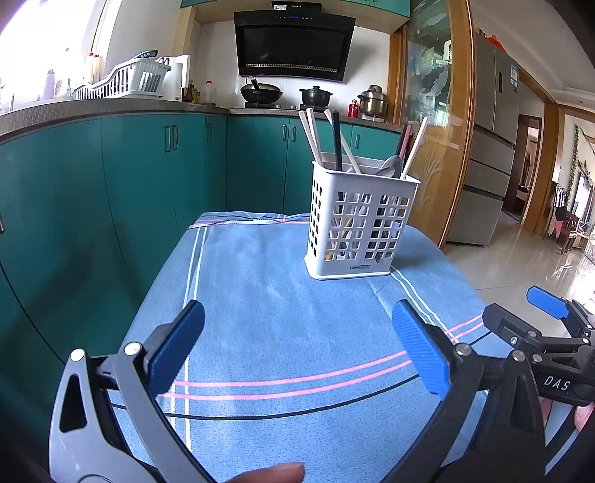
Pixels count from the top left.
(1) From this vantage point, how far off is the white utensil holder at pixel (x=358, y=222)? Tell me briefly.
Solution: Around 294 millimetres.
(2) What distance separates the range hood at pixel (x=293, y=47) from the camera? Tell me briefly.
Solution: Approximately 1336 millimetres.
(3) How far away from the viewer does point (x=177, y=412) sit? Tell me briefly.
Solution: The camera is 133 millimetres from point (x=177, y=412).
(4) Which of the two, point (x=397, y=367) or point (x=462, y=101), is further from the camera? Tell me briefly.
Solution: I think point (x=462, y=101).
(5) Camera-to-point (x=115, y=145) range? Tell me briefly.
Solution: Estimated at 431 millimetres.
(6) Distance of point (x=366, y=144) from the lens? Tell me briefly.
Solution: About 1407 millimetres from the camera.
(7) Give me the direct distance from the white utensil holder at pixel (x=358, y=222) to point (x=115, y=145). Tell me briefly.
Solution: They're about 624 millimetres apart.
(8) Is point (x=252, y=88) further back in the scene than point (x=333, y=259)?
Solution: yes
